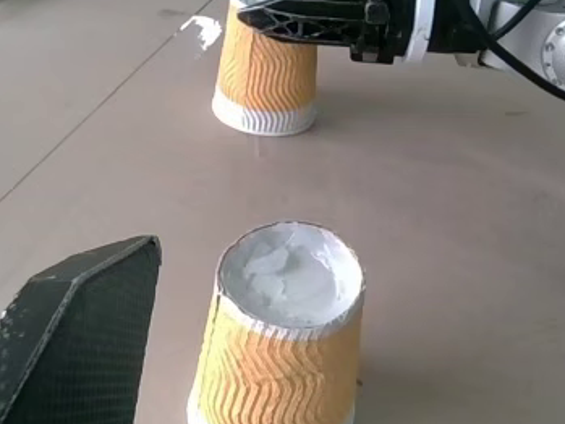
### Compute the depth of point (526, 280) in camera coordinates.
34.3 cm

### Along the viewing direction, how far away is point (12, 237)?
33.8 cm

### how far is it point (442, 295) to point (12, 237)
22.6 cm

